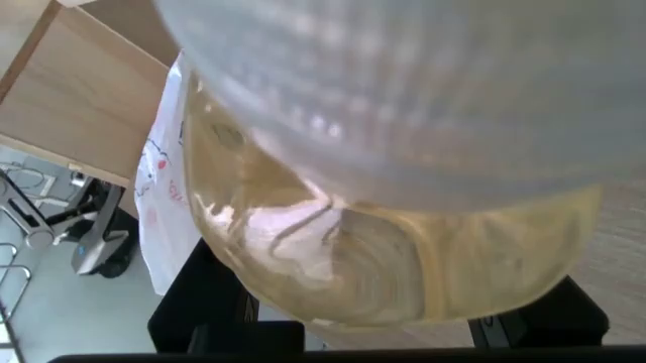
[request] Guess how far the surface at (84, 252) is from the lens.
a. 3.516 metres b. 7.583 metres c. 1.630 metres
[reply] c
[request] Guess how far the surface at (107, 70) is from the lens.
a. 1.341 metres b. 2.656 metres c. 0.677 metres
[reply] c
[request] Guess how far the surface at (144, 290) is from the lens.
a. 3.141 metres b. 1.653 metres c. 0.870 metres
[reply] b
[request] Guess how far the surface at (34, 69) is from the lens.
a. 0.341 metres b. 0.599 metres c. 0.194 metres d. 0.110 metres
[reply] b
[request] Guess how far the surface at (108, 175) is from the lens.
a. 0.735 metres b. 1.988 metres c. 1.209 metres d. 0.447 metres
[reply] a
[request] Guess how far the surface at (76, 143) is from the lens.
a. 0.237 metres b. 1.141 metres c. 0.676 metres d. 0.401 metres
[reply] c
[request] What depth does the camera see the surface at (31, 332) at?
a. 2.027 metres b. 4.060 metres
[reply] a
